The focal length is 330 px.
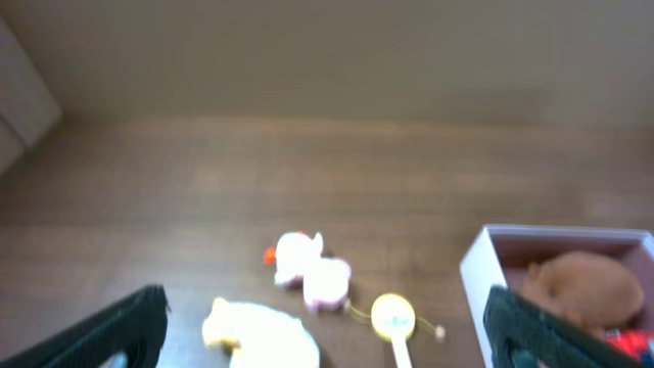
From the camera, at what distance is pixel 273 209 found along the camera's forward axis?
509 mm

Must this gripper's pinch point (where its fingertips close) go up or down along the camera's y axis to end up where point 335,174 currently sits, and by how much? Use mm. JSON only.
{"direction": "up", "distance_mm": 52}

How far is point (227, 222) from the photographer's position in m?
0.491

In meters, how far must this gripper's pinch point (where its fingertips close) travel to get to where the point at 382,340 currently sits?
0.322

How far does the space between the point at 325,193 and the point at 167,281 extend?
10.03 inches

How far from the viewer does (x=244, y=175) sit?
56.0 cm

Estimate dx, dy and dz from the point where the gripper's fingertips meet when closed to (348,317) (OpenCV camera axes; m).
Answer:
(0.025, 0.124, 0.300)

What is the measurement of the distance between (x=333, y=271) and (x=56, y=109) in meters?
0.648

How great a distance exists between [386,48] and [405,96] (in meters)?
0.101

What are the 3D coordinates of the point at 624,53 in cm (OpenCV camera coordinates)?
(48.7, -21.6, 54.0)

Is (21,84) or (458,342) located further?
(21,84)

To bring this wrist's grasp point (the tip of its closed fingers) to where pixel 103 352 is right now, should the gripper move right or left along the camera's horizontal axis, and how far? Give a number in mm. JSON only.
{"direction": "left", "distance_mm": 47}

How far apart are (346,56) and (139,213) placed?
1.363 ft

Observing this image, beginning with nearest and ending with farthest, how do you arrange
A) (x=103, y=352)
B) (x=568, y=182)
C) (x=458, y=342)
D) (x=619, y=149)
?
(x=103, y=352) < (x=458, y=342) < (x=568, y=182) < (x=619, y=149)

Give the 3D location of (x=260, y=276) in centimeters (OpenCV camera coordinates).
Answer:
(-8.9, 11.9, 43.1)

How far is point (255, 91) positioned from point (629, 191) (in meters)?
0.662

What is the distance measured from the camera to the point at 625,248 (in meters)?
0.387

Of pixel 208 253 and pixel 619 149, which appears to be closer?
pixel 208 253

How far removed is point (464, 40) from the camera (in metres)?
0.533

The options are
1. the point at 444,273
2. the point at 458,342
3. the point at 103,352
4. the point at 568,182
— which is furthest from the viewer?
the point at 568,182

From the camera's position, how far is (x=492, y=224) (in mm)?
492

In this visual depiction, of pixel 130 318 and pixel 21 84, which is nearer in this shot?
pixel 130 318

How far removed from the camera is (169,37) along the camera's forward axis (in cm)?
54.6

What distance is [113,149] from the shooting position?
1.973 feet

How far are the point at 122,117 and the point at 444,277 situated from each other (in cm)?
66.6

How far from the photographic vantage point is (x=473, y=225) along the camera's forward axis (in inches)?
19.34

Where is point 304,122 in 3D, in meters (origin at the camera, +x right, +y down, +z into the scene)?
(-0.049, -0.126, 0.664)
